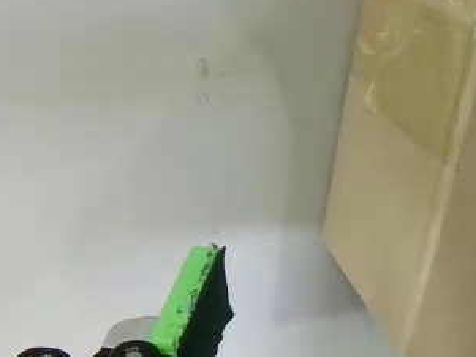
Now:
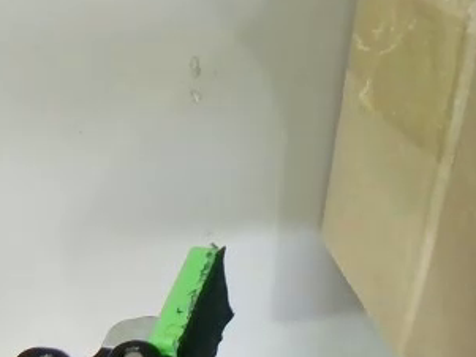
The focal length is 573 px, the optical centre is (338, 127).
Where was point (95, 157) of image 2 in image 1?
[102, 156]
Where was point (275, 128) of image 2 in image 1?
[280, 130]
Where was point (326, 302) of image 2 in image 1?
[327, 301]
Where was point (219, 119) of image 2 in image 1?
[225, 120]
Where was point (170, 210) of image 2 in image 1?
[174, 210]
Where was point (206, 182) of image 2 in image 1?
[211, 182]
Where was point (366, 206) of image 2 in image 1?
[371, 206]
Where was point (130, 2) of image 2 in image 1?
[140, 3]
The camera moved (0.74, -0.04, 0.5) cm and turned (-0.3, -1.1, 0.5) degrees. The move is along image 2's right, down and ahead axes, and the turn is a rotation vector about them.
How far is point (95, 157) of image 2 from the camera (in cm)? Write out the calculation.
Same point in image 1: (102, 156)
Lens distortion: too large to triangulate
Depth by eye: about 25.8 cm
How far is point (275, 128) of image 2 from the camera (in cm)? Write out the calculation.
Same point in image 1: (280, 130)
Lens distortion: small
Without the rotation = (280, 130) rotated by (0.3, 1.1, -0.5) degrees = (291, 127)
Shift in x = 291 - 275 = 16 px
Pixels from centre = 291 - 338 = -47 px
Depth = (focal length * move right - pixels from centre * move ahead) / shift = (573 * 0.74 - (-47) * 0.5) / 16 = (424.02 - (-23.5)) / 16 = 447.52 / 16 = 28.0 cm
